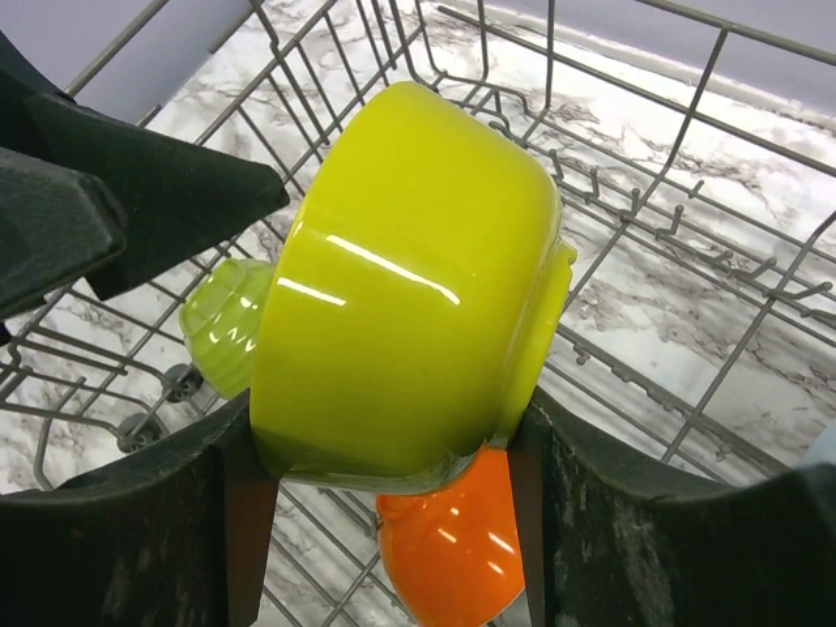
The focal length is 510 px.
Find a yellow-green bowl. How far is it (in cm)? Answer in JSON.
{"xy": [413, 307], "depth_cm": 9.3}
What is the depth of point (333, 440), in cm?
10.3
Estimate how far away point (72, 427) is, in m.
0.452
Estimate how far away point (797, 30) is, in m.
0.392
